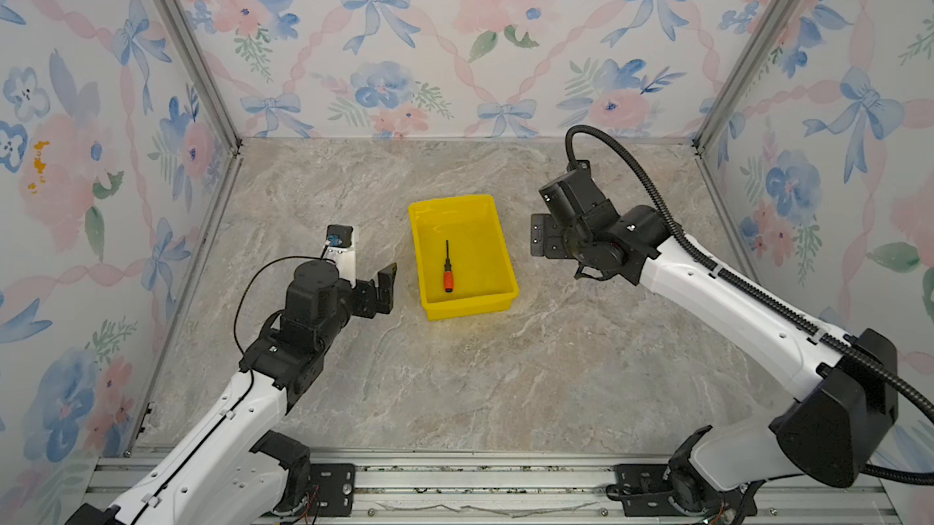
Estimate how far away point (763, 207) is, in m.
1.042
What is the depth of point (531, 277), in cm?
99.3
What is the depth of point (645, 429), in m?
0.816
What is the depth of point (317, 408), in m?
0.836
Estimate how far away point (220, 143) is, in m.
1.227
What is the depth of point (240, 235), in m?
1.058
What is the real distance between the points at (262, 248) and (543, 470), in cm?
68.0
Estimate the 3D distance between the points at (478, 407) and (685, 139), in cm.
86.3
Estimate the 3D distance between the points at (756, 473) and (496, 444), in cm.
37.1
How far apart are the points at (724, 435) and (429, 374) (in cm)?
45.7
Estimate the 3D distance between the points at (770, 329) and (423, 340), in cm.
58.3
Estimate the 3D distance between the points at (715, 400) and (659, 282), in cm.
46.4
